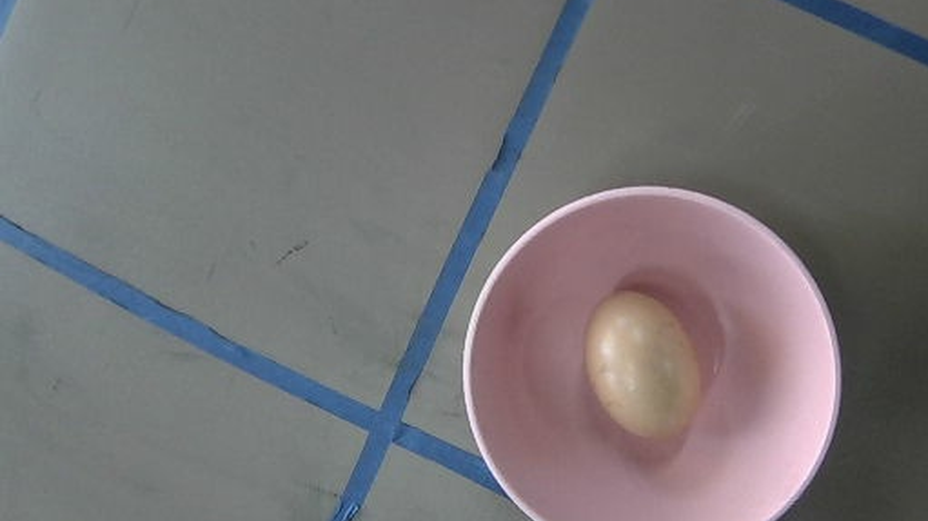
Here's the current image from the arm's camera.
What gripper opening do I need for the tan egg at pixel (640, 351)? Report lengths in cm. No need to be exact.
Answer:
4
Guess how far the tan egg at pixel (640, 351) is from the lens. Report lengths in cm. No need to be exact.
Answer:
33
